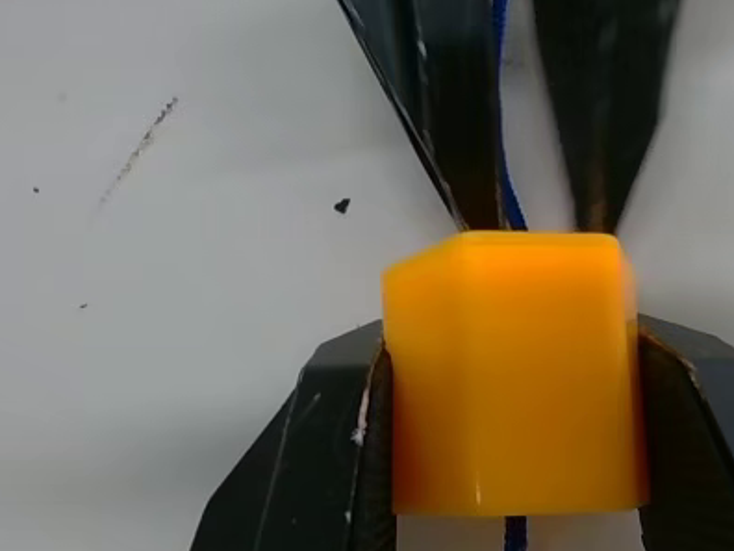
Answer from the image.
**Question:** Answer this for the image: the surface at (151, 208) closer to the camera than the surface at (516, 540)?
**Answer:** No.

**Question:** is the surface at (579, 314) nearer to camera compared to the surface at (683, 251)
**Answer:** Yes.

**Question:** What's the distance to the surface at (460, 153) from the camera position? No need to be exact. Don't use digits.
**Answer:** Eighty-nine millimetres.

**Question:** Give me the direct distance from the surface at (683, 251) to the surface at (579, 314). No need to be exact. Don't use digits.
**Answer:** Thirty-three millimetres.

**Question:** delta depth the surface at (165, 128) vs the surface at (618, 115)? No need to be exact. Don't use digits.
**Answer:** Twenty-eight millimetres.

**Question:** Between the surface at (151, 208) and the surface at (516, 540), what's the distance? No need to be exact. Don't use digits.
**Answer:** Seventy-one millimetres.

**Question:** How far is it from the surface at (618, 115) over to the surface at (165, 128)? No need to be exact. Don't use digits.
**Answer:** Sixty-eight millimetres.

